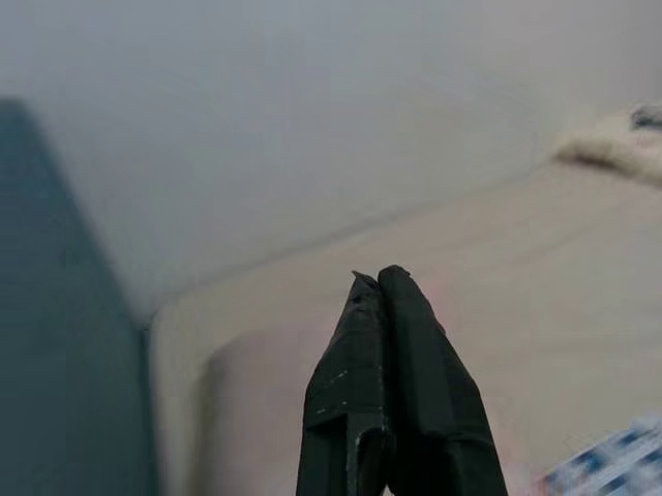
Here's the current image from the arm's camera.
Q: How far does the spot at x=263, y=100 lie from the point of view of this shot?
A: Approximately 33.1 inches
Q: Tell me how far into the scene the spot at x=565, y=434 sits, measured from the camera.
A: Approximately 20.3 inches
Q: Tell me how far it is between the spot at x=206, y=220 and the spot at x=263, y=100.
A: Approximately 10.5 inches
